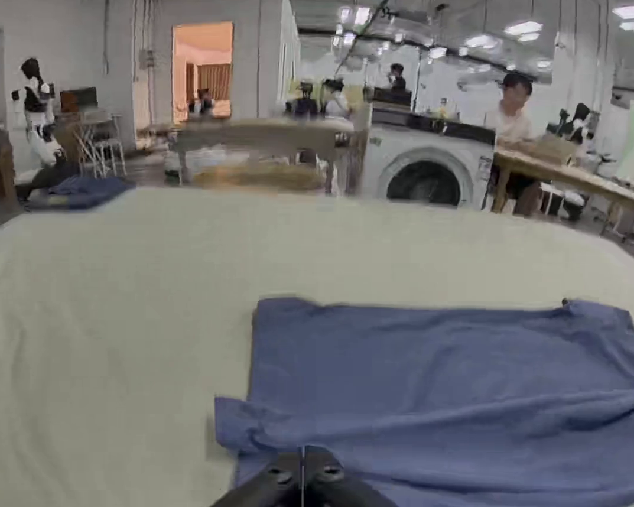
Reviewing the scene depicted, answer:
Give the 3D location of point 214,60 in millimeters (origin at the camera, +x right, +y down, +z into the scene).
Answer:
(-1821, -3649, 5481)

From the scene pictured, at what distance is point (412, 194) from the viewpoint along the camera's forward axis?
1.478 metres

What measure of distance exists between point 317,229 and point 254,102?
5818 mm

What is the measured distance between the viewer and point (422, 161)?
1.394m

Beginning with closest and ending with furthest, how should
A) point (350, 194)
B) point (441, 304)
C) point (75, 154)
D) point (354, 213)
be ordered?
point (441, 304)
point (354, 213)
point (350, 194)
point (75, 154)

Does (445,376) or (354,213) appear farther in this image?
(354,213)

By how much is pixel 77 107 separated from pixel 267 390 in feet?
18.115

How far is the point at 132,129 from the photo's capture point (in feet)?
16.433

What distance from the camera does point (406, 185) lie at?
57.33 inches

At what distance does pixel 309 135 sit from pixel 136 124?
5.065 m

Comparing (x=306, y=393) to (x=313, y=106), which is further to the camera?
(x=313, y=106)

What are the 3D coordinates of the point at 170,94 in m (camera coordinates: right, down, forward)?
(-2.618, -3.026, 5.449)

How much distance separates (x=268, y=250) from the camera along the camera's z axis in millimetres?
579

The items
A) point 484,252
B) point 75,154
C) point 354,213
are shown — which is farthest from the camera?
point 75,154

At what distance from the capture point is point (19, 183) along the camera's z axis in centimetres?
249.9

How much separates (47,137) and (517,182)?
4215mm

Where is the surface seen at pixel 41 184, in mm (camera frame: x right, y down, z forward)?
(-2668, -788, 2552)

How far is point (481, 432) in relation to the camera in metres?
0.257

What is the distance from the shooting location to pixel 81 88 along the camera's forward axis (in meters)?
3.908

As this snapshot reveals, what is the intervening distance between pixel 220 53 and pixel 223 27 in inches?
20.21

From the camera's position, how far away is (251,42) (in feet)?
17.203

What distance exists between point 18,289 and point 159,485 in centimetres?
42.0
